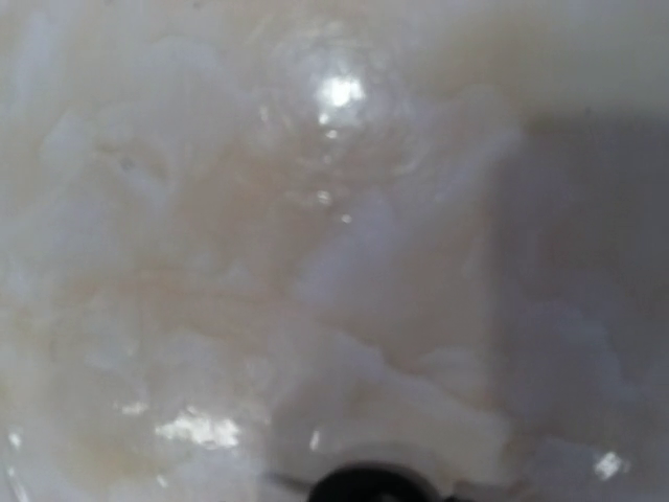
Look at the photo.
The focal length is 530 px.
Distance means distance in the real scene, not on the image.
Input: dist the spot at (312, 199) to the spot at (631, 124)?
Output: 57 millimeters.
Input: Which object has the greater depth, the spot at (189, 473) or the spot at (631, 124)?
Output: The spot at (189, 473).
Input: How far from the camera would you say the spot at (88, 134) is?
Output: 105 millimeters.
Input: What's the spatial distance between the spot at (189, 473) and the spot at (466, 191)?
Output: 84 millimeters.
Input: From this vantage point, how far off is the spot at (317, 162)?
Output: 94 millimeters.
